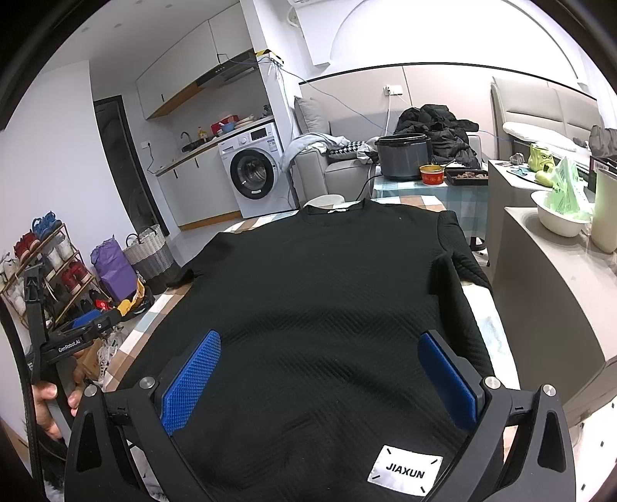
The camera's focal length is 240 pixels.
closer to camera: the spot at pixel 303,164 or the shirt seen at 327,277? shirt seen at 327,277
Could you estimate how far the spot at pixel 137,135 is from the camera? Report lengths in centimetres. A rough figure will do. 226
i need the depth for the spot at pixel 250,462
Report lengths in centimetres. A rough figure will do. 17
